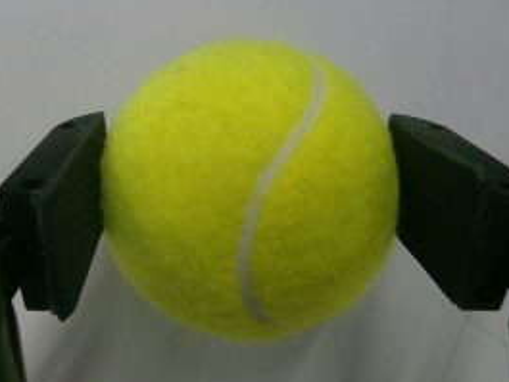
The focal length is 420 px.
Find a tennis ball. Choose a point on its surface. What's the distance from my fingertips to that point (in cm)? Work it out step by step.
Where the fingertips would meet: at (236, 160), depth ≈ 10.8 cm
Tennis ball: at (250, 167), depth ≈ 7.7 cm
Ahead = object depth - fingertip depth = 7.7 - 10.8 = -3.1 cm
Right of the fingertips ≈ 0.1 cm
Down from the fingertips ≈ 0.3 cm
Straight-line distance = sqrt(ahead^2 + right^2 + down^2) = sqrt((-3.1)^2 + 0.1^2 + 0.3^2) = 3.1 cm
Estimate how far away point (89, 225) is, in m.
0.09
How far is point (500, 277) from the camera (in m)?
0.08
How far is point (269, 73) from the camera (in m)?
0.08
